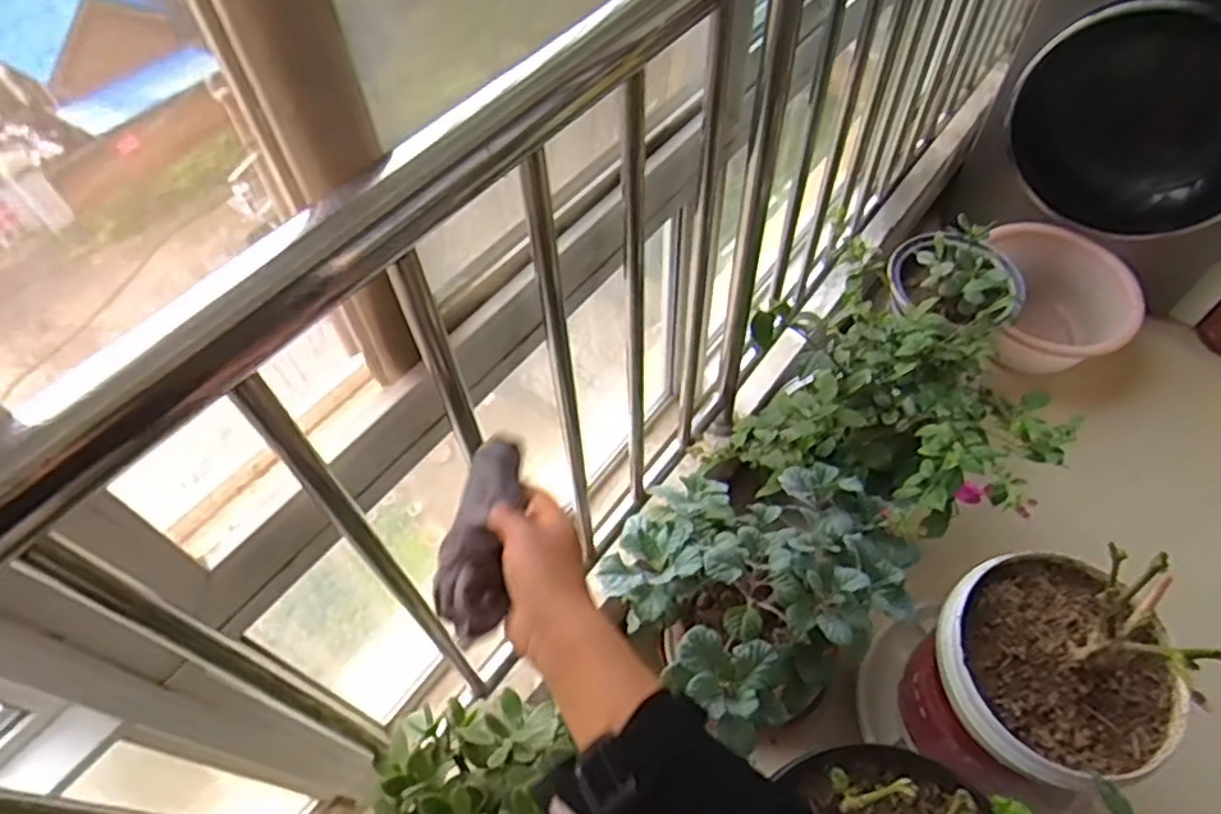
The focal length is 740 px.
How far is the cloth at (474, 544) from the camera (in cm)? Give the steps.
Endpoints: (499, 434), (464, 646)
Physical size ≈ 14.9 cm
Apparent size = √((499 - 464)² + (646 - 434)²) = 215 px
Depth = focal length × physical size / apparent size = 740 × 14.9 / 215 = 51.3 cm
